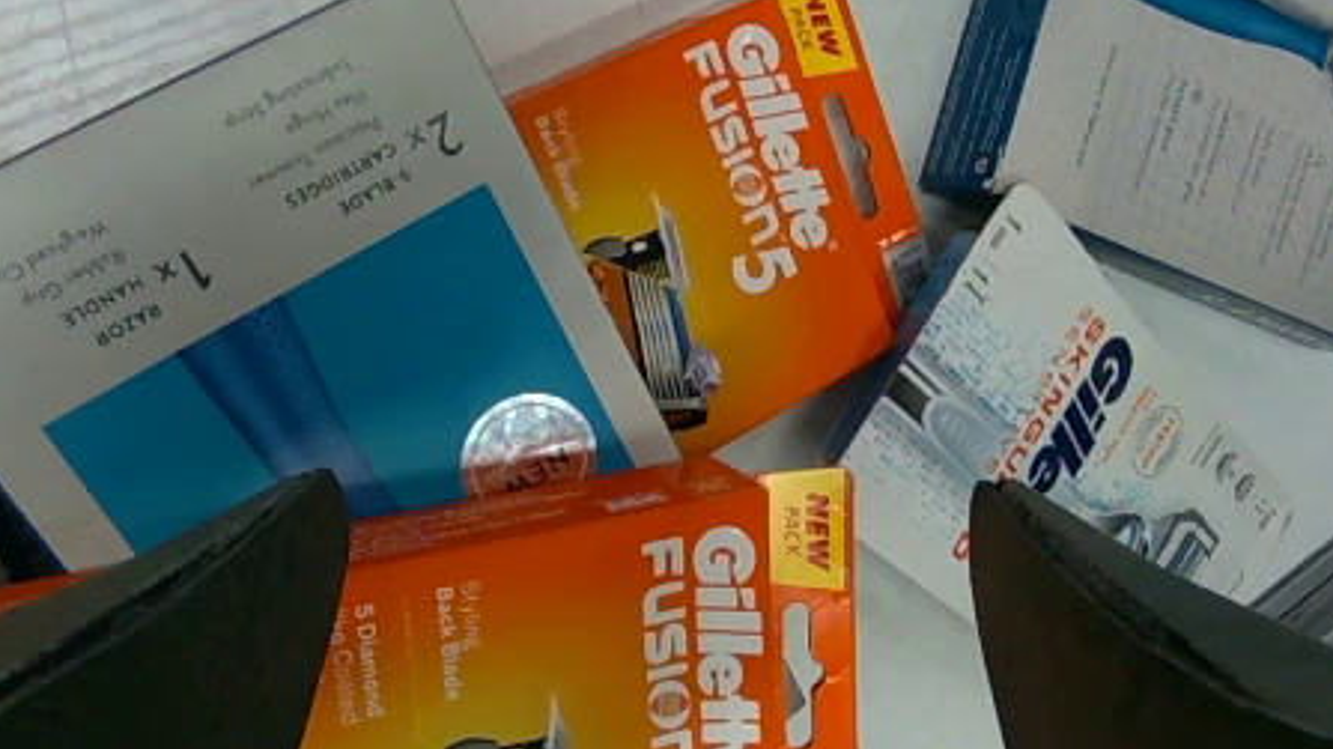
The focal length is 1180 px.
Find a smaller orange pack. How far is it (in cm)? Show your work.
Position in the image: (717, 162)
Opposite edges: (669, 30), (822, 387)
Span in pixels = sqrt((822 - 669)^2 + (387 - 30)^2) = 388 px
True span ≈ 9.8 cm
Depth = focal length * true span / span in pixels = 1180 * 9.8 / 388 = 29.8 cm
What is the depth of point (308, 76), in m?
0.21
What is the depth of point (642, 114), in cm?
27.7
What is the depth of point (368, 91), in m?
0.21
